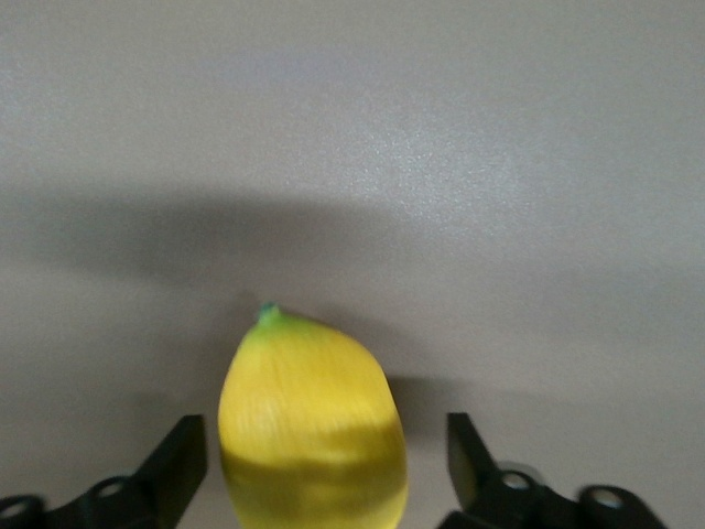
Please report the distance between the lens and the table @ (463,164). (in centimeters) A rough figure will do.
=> roughly 16 centimeters
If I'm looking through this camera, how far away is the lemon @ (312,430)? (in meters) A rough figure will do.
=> roughly 0.12 meters
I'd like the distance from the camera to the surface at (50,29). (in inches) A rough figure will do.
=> roughly 6 inches
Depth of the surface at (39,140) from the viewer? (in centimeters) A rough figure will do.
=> roughly 15 centimeters
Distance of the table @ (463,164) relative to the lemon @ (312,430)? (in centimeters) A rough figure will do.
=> roughly 11 centimeters
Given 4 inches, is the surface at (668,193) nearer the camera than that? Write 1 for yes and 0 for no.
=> 0
